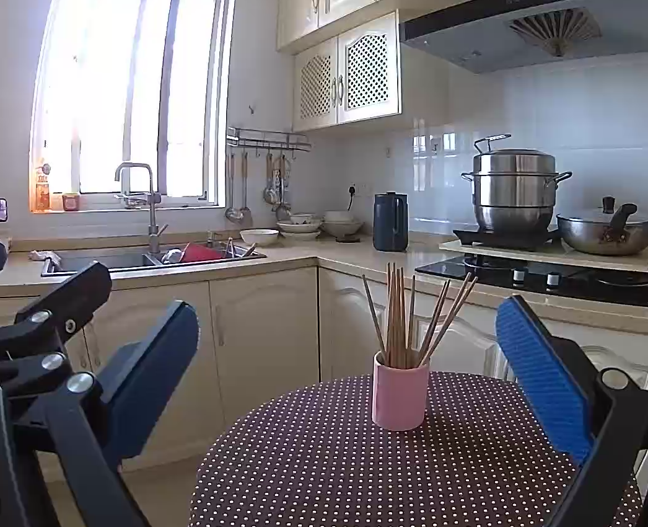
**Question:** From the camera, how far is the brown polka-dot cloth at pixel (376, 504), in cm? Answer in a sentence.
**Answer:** The brown polka-dot cloth at pixel (376, 504) lies at roughly 37.6 cm from the camera.

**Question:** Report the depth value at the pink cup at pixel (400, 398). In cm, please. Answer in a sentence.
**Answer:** The camera sees the pink cup at pixel (400, 398) at a depth of 51.1 cm.

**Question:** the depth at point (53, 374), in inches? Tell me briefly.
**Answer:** Point (53, 374) sits 3.2 in from the camera.

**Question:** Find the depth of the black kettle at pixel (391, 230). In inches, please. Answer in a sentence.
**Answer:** From the viewpoint of this photo, the black kettle at pixel (391, 230) is 57.9 in away.

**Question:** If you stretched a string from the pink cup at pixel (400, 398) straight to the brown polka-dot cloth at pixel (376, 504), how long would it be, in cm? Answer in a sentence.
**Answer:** The Euclidean distance from the pink cup at pixel (400, 398) to the brown polka-dot cloth at pixel (376, 504) measures 16.9 cm.

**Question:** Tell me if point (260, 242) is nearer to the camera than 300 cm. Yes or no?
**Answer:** Yes.

